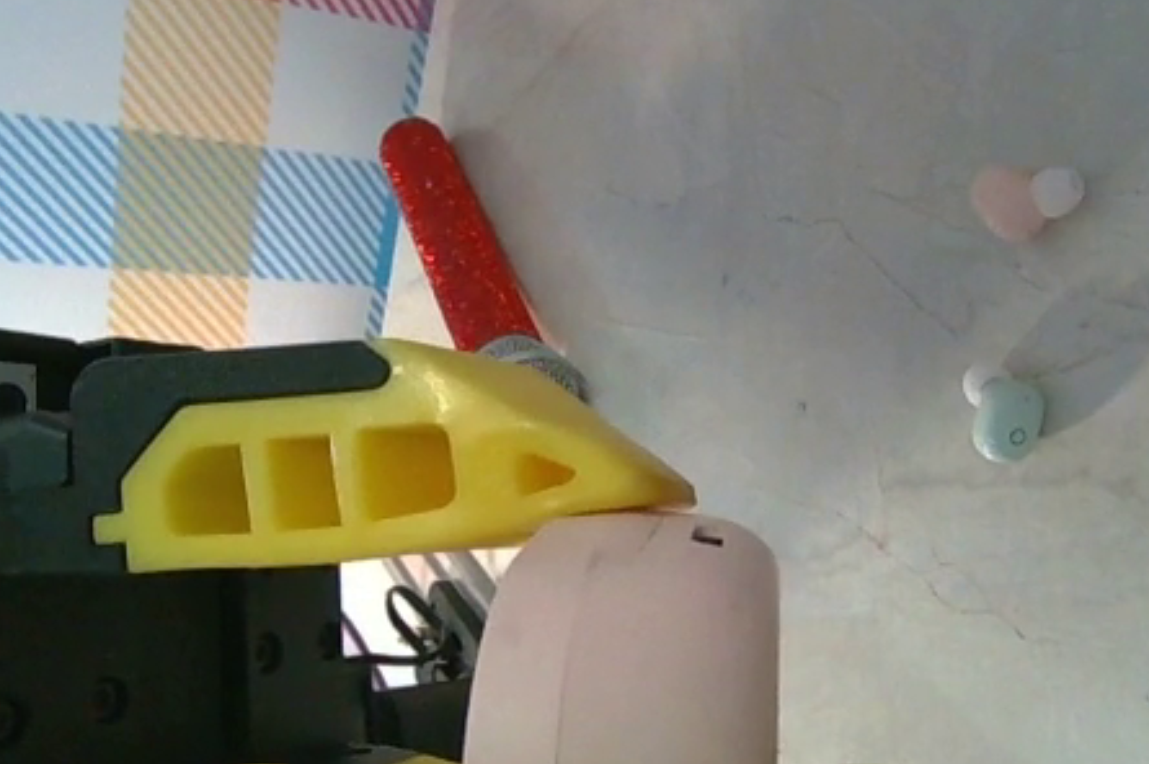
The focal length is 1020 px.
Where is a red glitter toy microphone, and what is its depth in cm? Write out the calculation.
Position in the image: (463, 259)
Endpoints: (434, 291), (502, 253)
Size in the image = √((502 - 434)² + (291 - 253)²) = 78 px
Actual size ≈ 3.8 cm
Distance = focal length · actual size / size in the image = 1020 · 3.8 / 78 = 49.7 cm
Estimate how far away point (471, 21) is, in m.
0.55
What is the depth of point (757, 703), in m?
0.09
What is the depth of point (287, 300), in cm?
69.6
